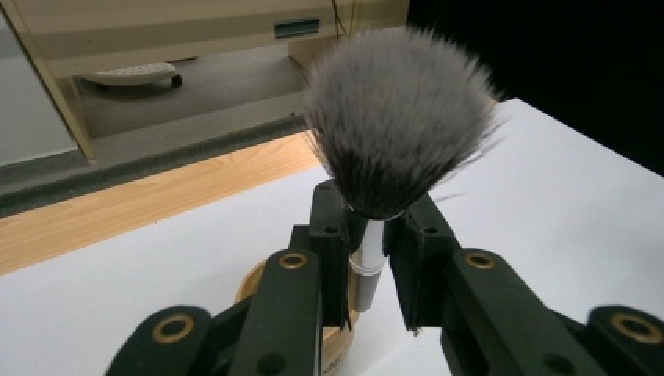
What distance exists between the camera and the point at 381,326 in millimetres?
277

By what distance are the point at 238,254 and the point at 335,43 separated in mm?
1509

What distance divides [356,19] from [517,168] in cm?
134.4

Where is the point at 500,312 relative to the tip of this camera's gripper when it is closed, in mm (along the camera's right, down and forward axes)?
(18, 13, -58)

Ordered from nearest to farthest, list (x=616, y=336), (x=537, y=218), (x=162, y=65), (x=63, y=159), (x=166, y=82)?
(x=616, y=336), (x=537, y=218), (x=63, y=159), (x=162, y=65), (x=166, y=82)

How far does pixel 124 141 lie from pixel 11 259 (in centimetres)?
120.7

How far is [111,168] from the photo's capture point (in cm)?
124.5

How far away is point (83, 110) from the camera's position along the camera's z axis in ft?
4.871

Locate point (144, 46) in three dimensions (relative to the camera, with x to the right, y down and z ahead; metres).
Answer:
(-0.646, -0.490, 1.162)

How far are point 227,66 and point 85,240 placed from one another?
1.776 metres

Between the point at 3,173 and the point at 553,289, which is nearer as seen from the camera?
the point at 553,289

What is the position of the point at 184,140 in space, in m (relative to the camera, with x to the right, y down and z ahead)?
(-0.612, -0.199, 1.399)

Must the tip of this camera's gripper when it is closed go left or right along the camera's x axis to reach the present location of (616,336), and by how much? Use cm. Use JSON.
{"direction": "right", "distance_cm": 3.5}

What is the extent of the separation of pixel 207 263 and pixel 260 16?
1257 millimetres

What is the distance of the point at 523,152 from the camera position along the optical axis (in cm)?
47.8

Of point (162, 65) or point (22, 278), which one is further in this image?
point (162, 65)

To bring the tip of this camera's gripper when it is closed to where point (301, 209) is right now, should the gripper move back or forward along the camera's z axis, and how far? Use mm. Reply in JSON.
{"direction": "forward", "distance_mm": 250}

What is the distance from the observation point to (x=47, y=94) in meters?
1.059

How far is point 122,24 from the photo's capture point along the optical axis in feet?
3.569

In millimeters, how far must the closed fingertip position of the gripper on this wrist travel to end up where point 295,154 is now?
356

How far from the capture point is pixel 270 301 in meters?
0.059

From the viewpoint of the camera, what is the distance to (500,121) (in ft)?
1.755

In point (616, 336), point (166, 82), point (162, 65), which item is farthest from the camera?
point (166, 82)

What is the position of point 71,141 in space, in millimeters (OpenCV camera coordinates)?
(-905, -162, 1168)

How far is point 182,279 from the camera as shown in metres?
0.293

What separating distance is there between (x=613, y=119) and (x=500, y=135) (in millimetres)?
816

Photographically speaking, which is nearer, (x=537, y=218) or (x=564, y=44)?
(x=537, y=218)
